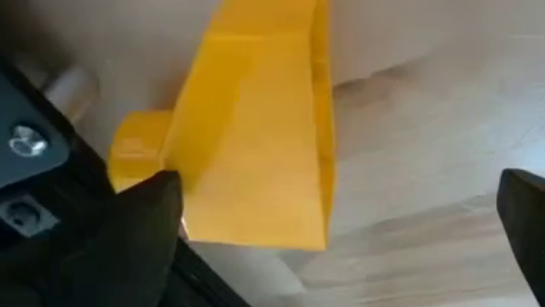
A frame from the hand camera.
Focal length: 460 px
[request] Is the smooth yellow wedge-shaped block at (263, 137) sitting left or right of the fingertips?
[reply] Left
